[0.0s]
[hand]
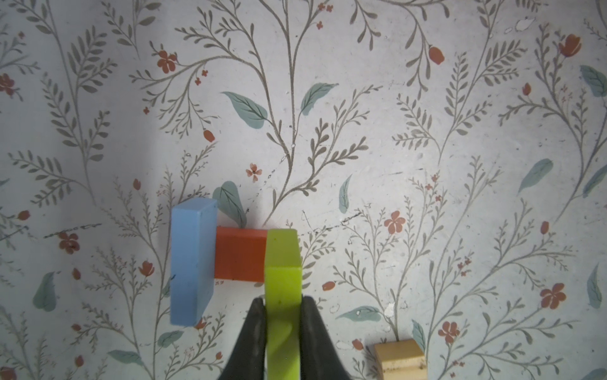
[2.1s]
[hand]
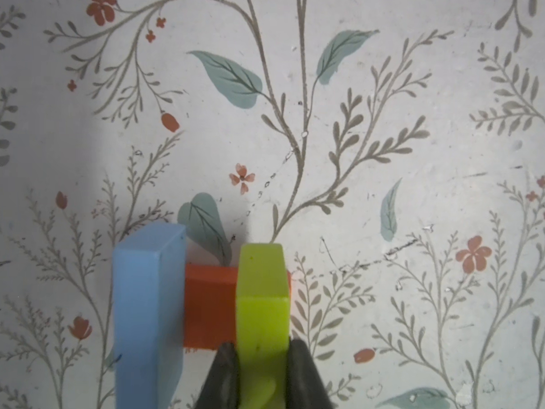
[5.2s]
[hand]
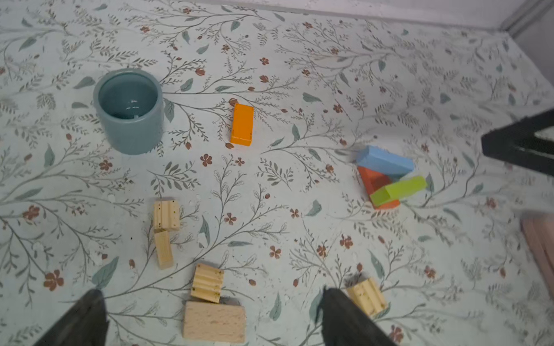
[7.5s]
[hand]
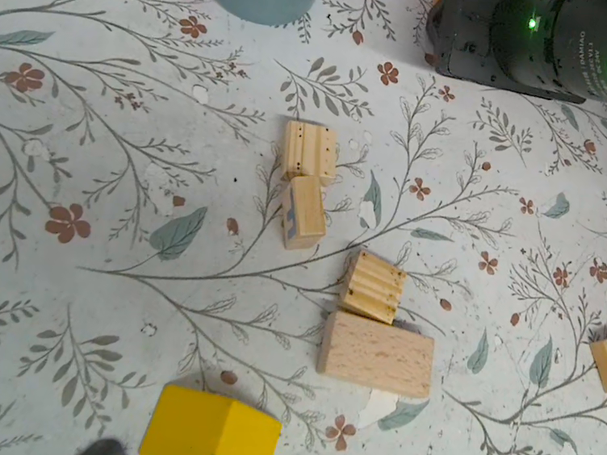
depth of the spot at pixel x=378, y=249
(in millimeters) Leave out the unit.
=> 323
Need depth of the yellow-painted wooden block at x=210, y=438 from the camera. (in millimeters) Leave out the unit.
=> 251
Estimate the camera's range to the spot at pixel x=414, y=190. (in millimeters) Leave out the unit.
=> 341
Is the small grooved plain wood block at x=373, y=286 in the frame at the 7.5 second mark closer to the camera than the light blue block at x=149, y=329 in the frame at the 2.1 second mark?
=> no
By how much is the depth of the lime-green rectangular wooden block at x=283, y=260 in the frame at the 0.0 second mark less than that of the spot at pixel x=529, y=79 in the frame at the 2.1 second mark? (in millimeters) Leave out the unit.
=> 31
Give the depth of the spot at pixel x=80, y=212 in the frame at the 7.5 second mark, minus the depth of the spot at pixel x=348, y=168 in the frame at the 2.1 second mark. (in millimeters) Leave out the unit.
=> 161
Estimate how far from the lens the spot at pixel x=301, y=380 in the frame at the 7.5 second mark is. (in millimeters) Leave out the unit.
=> 293
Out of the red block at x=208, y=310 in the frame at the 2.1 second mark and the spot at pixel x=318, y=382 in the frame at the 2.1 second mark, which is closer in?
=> spot at pixel x=318, y=382 in the frame at the 2.1 second mark
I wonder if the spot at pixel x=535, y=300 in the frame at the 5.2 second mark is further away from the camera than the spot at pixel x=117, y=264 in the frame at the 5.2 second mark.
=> yes
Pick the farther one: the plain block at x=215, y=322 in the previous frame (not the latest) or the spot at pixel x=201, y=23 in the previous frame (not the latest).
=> spot at pixel x=201, y=23 in the previous frame (not the latest)
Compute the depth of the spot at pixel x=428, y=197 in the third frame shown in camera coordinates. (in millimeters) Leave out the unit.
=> 450
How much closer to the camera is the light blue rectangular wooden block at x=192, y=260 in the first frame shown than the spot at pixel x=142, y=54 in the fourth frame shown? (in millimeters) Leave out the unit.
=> 208
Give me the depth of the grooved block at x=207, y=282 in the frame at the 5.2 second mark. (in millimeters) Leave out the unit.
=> 284
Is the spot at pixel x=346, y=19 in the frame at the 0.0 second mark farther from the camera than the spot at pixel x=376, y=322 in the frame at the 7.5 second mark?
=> no
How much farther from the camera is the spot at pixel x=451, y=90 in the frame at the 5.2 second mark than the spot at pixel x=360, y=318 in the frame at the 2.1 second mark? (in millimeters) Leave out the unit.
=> 444
